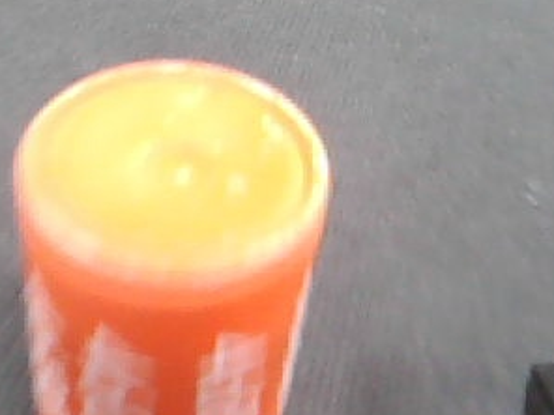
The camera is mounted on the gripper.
From where the picture was taken, point (266, 12) is about 0.275 m away.
When point (55, 298) and point (510, 171) are compared by camera distance, the farther is point (510, 171).
Point (221, 103) lies at roughly 0.124 m from the camera.
Straight-line distance, point (266, 12) to point (510, 171): 0.086 m.
